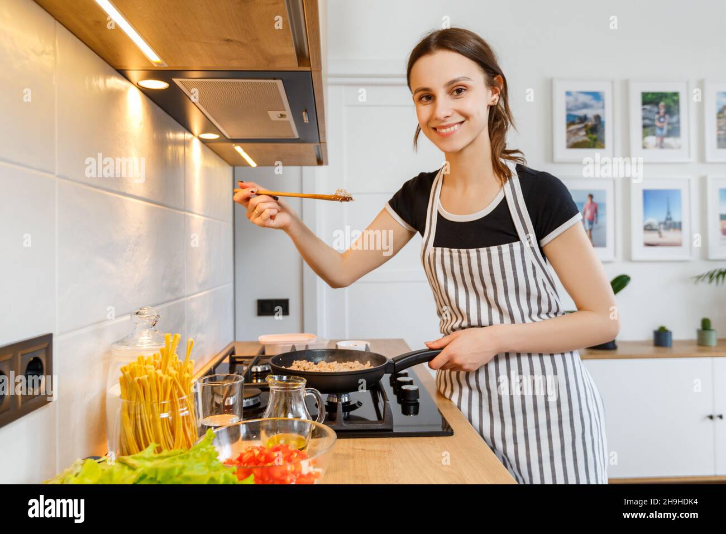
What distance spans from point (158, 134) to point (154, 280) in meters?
0.34

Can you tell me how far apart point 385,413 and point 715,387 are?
6.78 feet

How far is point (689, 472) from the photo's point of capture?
229 centimetres

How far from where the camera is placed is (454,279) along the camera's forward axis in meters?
1.15

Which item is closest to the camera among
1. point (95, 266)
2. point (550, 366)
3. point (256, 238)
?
point (95, 266)

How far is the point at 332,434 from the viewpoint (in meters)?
0.74

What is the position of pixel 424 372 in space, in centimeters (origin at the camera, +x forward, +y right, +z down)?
(162, 20, 35)

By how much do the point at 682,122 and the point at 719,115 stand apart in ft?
0.68

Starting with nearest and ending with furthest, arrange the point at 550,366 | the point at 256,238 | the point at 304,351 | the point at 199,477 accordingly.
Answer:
the point at 199,477, the point at 550,366, the point at 304,351, the point at 256,238

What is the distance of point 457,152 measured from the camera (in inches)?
45.1

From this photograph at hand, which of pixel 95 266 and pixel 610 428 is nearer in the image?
pixel 95 266

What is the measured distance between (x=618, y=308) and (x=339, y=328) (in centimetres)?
149

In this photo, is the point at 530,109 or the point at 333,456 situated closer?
the point at 333,456

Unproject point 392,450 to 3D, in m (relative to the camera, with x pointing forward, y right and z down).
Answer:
(0.88, 0.05, 0.33)

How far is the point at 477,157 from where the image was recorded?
3.78 ft

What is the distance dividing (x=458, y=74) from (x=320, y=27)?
389 mm

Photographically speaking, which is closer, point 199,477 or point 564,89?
point 199,477

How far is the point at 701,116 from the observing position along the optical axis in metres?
2.57

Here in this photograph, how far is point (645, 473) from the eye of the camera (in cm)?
227

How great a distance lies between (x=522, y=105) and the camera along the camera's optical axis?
8.36 feet

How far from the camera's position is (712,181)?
2570 mm

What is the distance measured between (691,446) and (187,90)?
2.60m

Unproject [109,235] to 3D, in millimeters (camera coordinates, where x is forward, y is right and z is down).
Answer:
(883, -461, -57)
